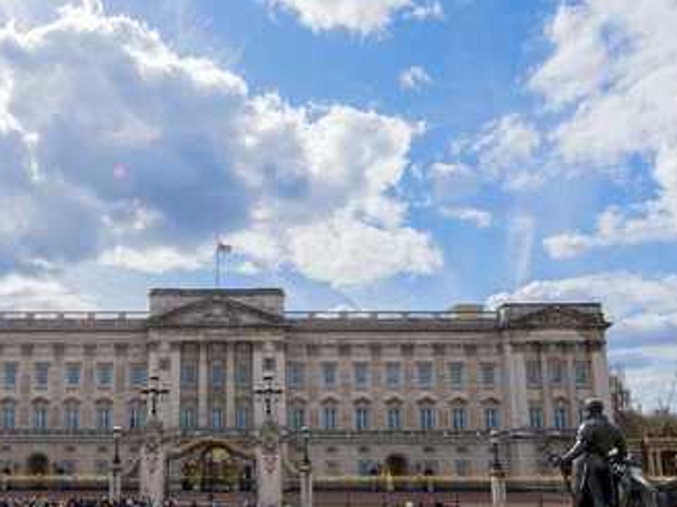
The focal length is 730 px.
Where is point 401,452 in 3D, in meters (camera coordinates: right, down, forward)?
(5.79, 19.18, 69.01)

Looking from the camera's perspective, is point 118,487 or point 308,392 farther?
point 308,392

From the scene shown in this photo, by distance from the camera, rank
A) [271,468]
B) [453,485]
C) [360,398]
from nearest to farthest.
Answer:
[271,468] → [453,485] → [360,398]

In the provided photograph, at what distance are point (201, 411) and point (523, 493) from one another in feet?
94.7

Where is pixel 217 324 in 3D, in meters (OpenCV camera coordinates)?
(-11.81, 7.17, 69.41)

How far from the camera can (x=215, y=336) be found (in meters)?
69.0

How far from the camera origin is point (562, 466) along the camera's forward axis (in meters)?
13.3

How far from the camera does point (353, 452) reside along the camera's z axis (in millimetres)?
68388

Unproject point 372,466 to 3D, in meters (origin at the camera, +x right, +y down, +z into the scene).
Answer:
(3.09, 20.42, 68.04)

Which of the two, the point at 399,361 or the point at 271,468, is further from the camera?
the point at 399,361

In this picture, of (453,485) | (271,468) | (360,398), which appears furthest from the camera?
(360,398)

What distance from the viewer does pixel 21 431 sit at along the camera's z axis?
6377 cm

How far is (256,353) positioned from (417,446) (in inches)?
692

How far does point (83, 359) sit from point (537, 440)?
144 feet

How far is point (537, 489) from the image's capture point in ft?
206

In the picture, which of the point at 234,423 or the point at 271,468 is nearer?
the point at 271,468

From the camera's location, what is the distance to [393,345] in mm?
73253

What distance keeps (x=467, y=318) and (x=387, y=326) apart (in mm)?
8114

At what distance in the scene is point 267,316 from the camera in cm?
7019

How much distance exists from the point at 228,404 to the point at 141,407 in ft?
27.5

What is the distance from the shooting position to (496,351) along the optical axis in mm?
74942

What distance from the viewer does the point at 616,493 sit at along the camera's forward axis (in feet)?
40.8

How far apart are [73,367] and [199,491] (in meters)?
21.8
